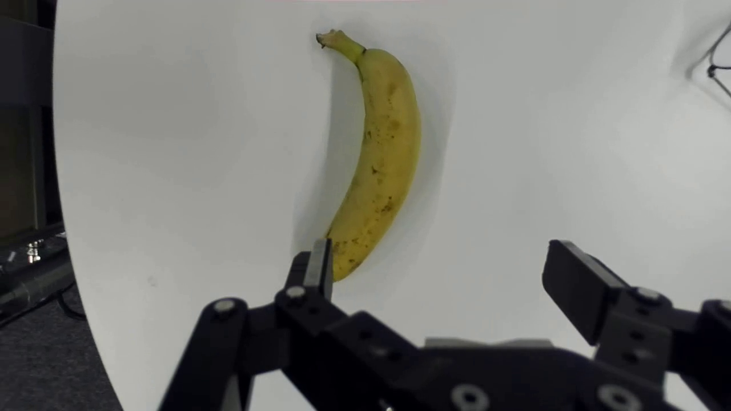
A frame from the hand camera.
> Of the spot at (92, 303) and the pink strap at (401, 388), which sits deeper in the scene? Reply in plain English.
I'd need a view that shows the pink strap, and this one doesn't.
